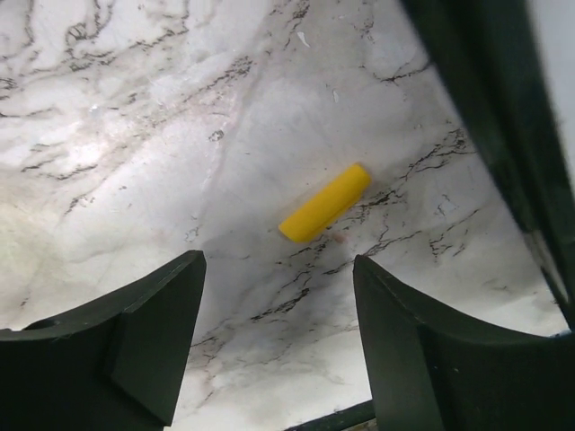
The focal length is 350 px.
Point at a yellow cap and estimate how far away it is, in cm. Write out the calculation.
Location: (323, 203)
Edges: (288, 238), (367, 172)
Apparent size = √((367 - 288)² + (238 - 172)²) = 103 px
Physical size ≈ 4.4 cm
Depth = focal length × physical size / apparent size = 350 × 4.4 / 103 = 15.0 cm
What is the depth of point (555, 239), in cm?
16.6
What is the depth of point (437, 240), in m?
0.162
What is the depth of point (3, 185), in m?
0.142
